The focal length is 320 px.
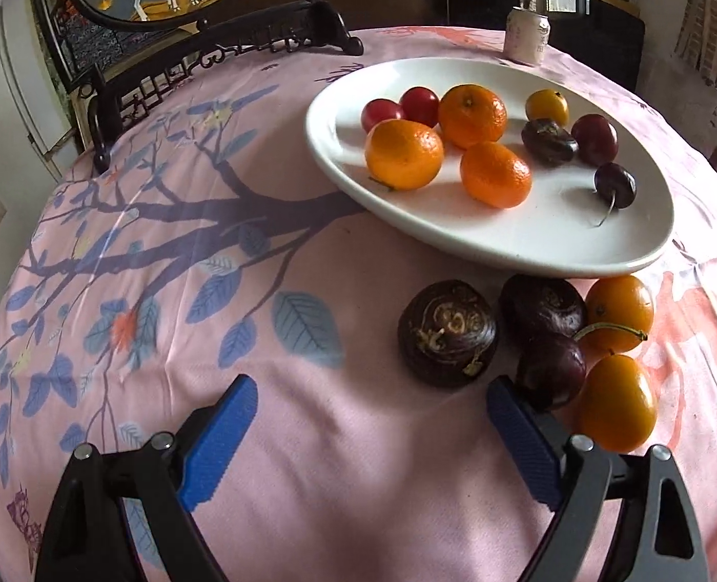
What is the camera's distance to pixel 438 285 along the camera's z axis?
0.392 ft

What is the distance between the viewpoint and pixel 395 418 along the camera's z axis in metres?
0.110

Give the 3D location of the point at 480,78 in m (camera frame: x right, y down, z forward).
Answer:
(0.111, -0.199, 0.228)

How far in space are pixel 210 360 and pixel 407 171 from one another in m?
0.126

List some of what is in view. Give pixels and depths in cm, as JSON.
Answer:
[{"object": "dark ridged fruit", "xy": [447, 334], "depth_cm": 10.6}, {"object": "dark cherry", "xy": [552, 369], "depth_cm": 8.3}, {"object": "plate", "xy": [526, 242], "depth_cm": 13.9}]

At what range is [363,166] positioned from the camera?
0.168 meters

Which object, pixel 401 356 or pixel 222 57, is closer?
pixel 401 356

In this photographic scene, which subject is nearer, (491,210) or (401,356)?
(401,356)

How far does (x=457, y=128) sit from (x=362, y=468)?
7.32 inches

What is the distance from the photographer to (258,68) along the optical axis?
13.80 inches

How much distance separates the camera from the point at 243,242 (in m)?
0.164

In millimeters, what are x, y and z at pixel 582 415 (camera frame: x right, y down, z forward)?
(83, 47, 89)

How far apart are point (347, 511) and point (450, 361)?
0.217ft

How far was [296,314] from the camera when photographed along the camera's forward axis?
13.8 cm

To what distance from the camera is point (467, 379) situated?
0.106 meters

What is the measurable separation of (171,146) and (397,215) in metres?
0.269

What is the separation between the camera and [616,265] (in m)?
0.095

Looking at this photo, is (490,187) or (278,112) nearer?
(490,187)
